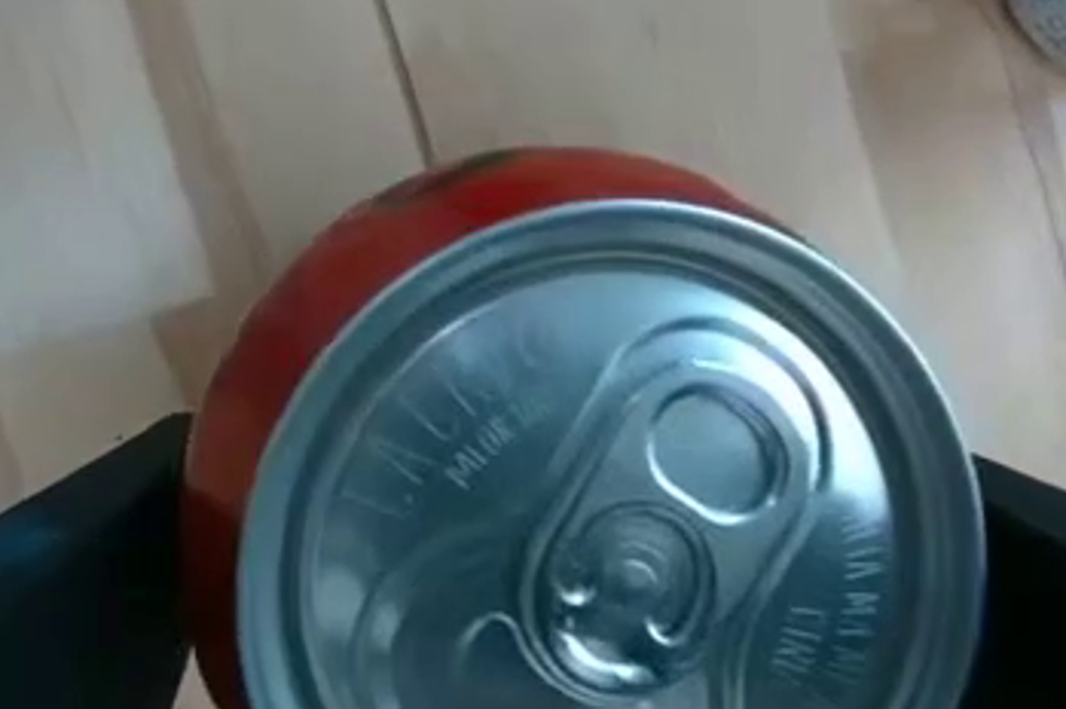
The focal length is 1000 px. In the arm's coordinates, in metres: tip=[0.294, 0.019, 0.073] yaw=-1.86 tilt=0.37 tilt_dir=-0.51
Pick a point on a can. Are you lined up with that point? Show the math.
Can: at (591, 560)
Going straight down, the gripper lands at: (556, 466)
Offset right in the image: about -0.003 m
Offset up in the image: about -0.002 m
Image right, in the arm's axes = (cos(yaw), sin(yaw)) = (cos(-1.86), sin(-1.86)) = (-0.285, -0.958)
Image up, in the arm's axes = (-sin(yaw), cos(yaw)) = (0.958, -0.285)
Move = offset right * image right + offset up * image up = -0.003 * (-0.285, -0.958) + (-0.002) * (0.958, -0.285) = (-0.001, 0.003) m
Goal = tip + move = (0.294, 0.019) + (-0.001, 0.003) = (0.293, 0.022) m
Distance to move = sqrt((-0.001)^2 + 0.003^2) = 0.003 m
Lined up (within 0.02 m)? 0.003 < 0.02, so yes
